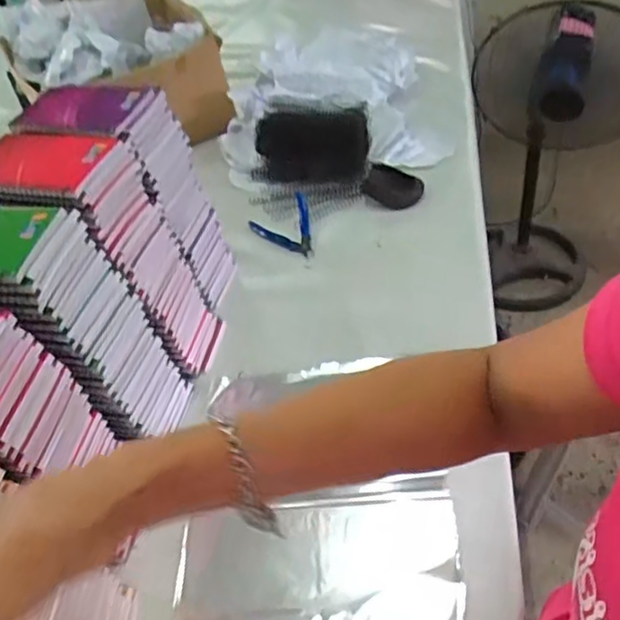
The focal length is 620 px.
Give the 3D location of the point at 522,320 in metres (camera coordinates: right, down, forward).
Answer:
(0.566, 0.029, 1.596)

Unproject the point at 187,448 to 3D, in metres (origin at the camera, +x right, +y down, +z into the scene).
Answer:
(-0.053, 0.063, 0.287)

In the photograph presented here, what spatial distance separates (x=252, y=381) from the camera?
70.8cm

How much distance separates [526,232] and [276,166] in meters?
1.031

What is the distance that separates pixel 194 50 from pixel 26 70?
24.4 centimetres

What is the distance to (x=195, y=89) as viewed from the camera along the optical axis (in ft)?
3.540

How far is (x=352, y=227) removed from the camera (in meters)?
0.866

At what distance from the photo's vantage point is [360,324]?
84.7 cm

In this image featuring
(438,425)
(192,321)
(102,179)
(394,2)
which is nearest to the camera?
(438,425)

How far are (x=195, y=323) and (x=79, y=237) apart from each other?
21.4cm

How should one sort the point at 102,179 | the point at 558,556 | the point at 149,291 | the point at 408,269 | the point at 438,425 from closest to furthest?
the point at 438,425, the point at 102,179, the point at 149,291, the point at 408,269, the point at 558,556

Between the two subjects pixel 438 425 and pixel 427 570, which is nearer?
pixel 438 425

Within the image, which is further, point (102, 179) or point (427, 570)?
point (102, 179)

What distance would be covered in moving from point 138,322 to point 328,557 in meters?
0.293

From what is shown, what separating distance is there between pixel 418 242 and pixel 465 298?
104 millimetres

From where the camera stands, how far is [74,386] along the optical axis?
1.850 feet

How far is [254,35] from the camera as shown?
1.553 metres

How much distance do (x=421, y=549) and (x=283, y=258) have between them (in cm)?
45.1

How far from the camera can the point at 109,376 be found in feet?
1.990

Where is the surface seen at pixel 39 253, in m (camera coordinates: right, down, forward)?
(-0.207, -0.042, 0.527)

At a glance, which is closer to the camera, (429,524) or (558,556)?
(429,524)

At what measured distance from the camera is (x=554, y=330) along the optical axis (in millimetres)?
340

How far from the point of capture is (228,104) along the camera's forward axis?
109.3 cm
